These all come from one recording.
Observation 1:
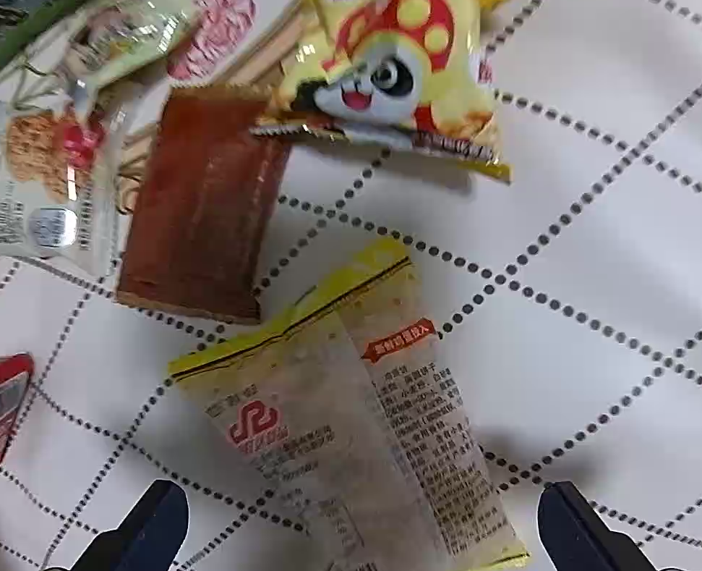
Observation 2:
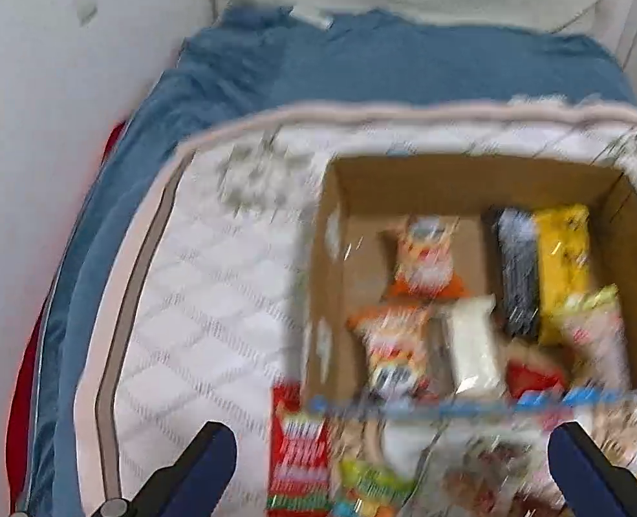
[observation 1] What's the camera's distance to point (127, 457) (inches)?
Close to 7.2 in.
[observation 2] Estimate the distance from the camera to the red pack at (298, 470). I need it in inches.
I'd estimate 12.8 in.
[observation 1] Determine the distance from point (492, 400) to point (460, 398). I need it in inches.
Approximately 0.5 in.
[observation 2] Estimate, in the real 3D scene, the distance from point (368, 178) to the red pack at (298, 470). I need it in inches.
Looks like 12.0 in.
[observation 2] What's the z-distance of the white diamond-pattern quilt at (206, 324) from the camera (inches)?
That's 15.8 in.
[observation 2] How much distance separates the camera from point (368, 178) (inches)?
Estimated at 16.5 in.
